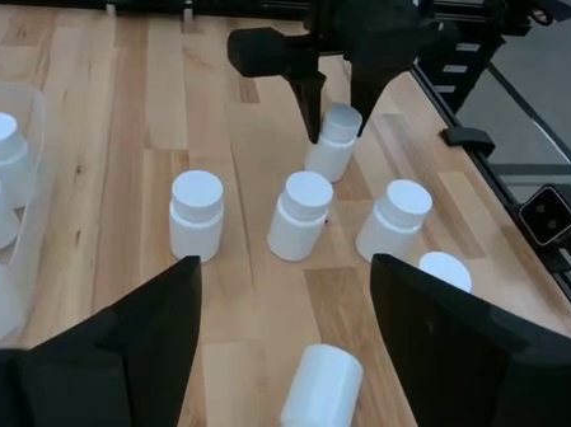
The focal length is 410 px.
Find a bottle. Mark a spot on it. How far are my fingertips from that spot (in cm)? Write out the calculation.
Where the fingertips would meet: pixel (291, 274), depth: about 11.0 cm
Bottle: pixel (303, 203), depth: about 29.6 cm
Ahead = object depth - fingertip depth = 29.6 - 11.0 = 18.6 cm
Right of the fingertips: about 2.6 cm
Down from the fingertips: about -1.8 cm
Distance = sqrt(ahead^2 + right^2 + down^2) = sqrt(18.6^2 + 2.6^2 + (-1.8)^2) = 18.9 cm
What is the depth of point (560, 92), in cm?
236.1
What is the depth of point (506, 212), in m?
0.419
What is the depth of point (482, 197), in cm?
43.0
